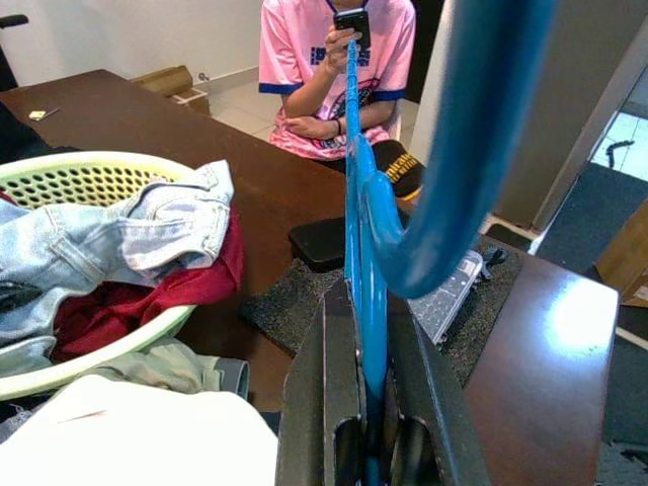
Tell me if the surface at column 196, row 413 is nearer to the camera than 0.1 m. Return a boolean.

False

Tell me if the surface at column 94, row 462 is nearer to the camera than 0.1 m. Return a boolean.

False

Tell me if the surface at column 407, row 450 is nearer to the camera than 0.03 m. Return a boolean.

False

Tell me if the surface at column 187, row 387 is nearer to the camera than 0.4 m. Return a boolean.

True

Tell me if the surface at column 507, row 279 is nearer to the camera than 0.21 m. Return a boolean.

False

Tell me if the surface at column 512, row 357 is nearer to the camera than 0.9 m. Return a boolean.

True

